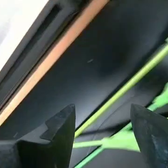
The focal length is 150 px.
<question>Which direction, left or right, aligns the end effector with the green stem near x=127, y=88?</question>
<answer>right</answer>
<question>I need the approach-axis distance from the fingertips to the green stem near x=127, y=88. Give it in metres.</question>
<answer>0.025</answer>
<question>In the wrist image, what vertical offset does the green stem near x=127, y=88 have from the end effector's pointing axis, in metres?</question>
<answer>0.006 up</answer>
